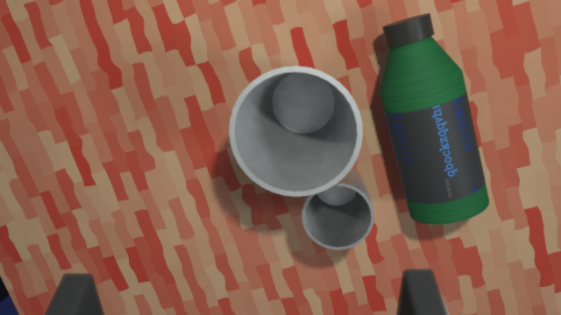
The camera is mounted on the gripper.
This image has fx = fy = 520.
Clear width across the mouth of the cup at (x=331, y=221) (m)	0.04 m
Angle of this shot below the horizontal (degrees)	73°
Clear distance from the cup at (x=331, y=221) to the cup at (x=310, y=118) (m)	0.01 m
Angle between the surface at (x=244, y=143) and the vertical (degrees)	6°
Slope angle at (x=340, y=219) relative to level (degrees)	83°
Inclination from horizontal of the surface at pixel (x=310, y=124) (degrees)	0°
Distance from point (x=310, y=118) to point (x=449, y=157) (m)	0.10 m
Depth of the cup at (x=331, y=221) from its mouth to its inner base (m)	0.06 m
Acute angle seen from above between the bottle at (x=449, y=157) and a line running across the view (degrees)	73°
